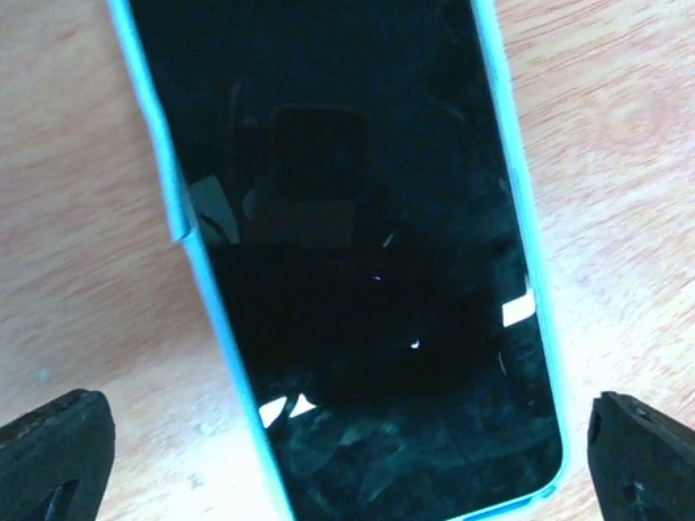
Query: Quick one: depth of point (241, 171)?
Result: Looking through the camera, point (241, 171) is about 11 centimetres away.
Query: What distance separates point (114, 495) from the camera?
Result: In this image, the depth of point (114, 495) is roughly 13 centimetres.
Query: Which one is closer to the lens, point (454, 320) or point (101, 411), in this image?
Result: Checking point (454, 320) against point (101, 411), the one with less depth is point (101, 411).
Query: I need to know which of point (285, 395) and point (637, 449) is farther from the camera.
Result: In this photo, of point (285, 395) and point (637, 449), the more distant one is point (285, 395).
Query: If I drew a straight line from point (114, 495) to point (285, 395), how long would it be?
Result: Measured in 3D, the distance from point (114, 495) to point (285, 395) is 5 centimetres.
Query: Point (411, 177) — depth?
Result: In camera coordinates, point (411, 177) has a depth of 11 centimetres.
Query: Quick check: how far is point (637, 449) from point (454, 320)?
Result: Between point (637, 449) and point (454, 320), the distance is 5 centimetres.
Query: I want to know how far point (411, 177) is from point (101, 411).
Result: Straight-line distance, point (411, 177) to point (101, 411): 8 centimetres.
